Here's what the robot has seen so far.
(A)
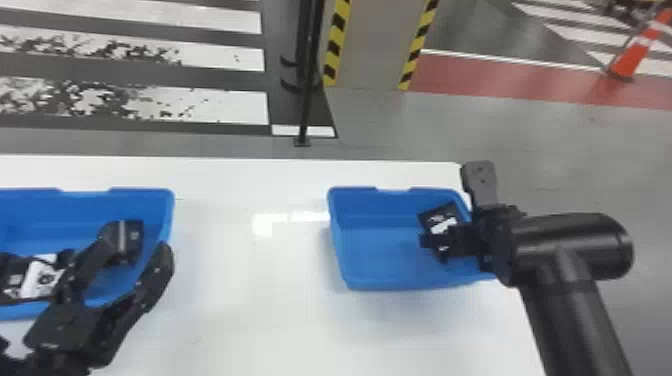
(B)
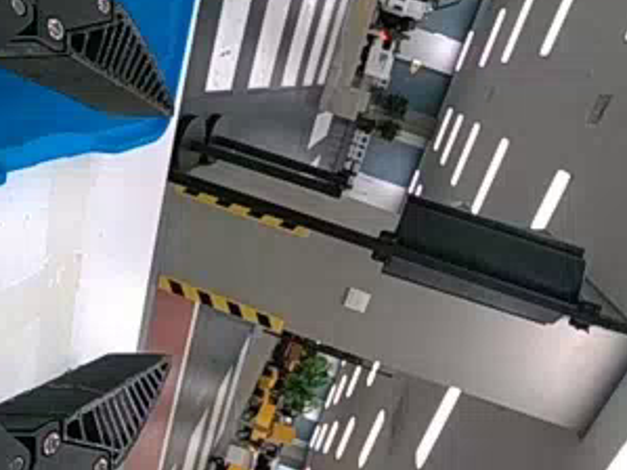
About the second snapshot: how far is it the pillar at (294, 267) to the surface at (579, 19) About 462cm
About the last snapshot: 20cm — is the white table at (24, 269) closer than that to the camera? No
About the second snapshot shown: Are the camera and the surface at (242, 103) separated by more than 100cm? Yes
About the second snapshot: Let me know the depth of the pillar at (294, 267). About 252cm
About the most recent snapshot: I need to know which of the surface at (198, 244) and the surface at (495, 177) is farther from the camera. The surface at (495, 177)
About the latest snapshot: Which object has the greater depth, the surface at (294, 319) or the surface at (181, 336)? The surface at (181, 336)
